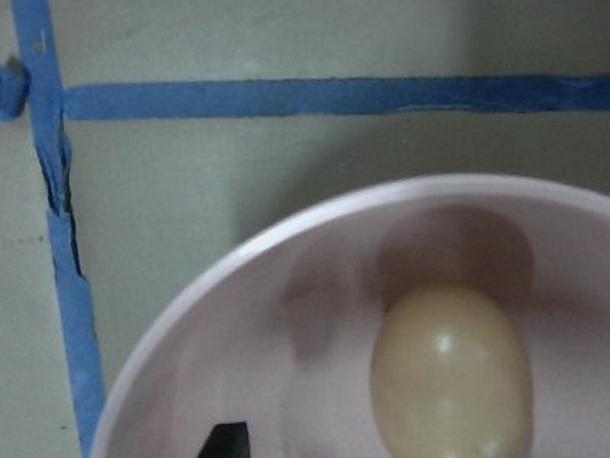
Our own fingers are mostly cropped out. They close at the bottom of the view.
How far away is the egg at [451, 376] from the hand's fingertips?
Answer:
~1.5 cm
